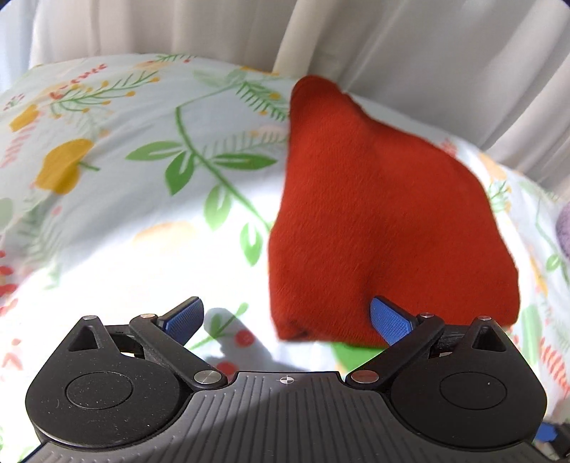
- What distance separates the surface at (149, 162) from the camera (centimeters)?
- 20.5 cm
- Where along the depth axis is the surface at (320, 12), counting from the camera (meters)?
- 0.265 m
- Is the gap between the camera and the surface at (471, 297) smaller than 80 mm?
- no
